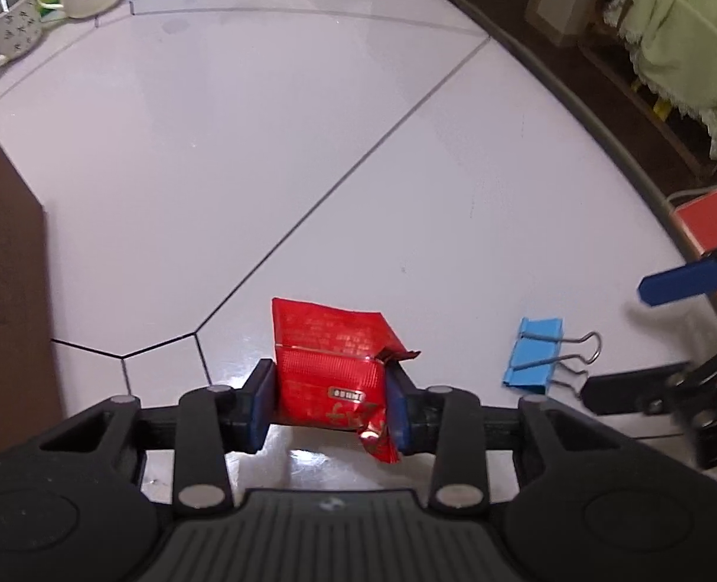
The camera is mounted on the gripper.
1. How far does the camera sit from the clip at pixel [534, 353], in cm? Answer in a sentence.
The camera is separated from the clip at pixel [534, 353] by 21.9 cm.
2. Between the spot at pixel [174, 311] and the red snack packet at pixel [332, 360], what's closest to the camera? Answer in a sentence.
For the spot at pixel [174, 311] versus the red snack packet at pixel [332, 360], closer to the camera is the red snack packet at pixel [332, 360].
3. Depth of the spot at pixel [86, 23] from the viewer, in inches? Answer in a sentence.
In camera coordinates, the spot at pixel [86, 23] has a depth of 14.4 in.
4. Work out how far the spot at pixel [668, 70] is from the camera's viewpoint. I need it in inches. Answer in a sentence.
The spot at pixel [668, 70] appears at a camera distance of 50.9 in.
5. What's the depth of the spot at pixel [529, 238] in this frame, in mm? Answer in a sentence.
From the lens, the spot at pixel [529, 238] is about 270 mm away.
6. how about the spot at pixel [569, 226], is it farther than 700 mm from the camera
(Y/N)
N
